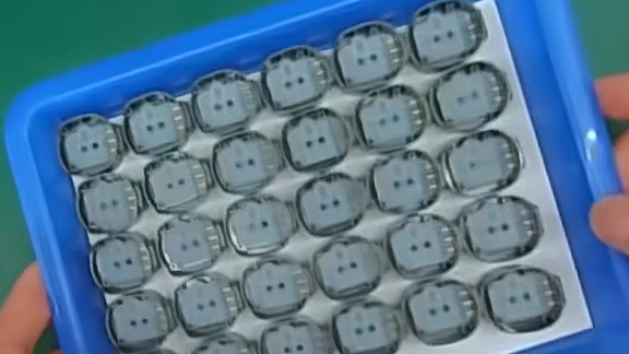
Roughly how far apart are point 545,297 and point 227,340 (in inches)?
4.85

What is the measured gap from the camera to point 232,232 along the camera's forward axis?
0.952 feet

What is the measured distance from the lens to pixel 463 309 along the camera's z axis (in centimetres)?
28.8

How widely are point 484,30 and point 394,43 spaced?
0.033 meters

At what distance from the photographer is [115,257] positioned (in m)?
0.288

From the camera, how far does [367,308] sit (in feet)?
0.949

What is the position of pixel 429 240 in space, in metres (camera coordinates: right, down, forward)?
(0.043, 0.026, 0.290)

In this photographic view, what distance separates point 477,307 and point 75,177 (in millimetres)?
170

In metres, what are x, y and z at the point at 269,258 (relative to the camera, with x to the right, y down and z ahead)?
(-0.019, 0.033, 0.290)

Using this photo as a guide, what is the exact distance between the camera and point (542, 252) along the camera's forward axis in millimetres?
298

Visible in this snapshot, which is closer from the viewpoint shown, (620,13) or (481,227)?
(481,227)

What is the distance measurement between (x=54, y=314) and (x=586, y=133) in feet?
0.697

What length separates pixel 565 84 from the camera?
0.926 ft

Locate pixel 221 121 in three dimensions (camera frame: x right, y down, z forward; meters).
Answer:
(-0.039, -0.022, 0.291)

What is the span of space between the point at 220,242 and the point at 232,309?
0.028m

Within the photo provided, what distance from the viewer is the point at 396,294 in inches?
11.40

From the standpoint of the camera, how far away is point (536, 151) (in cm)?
30.0

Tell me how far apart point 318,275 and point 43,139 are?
0.126m

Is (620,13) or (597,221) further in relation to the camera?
(620,13)

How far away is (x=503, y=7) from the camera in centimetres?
29.8
